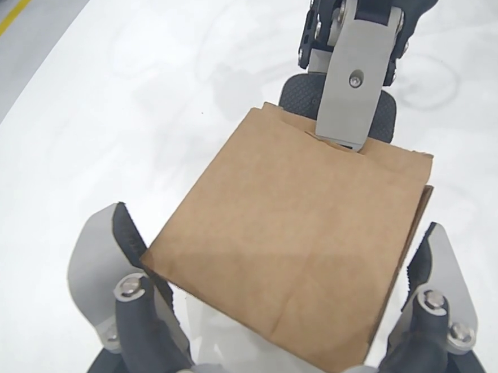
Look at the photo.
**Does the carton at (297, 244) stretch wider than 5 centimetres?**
Yes.

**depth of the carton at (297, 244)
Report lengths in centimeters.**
9.5 centimetres.

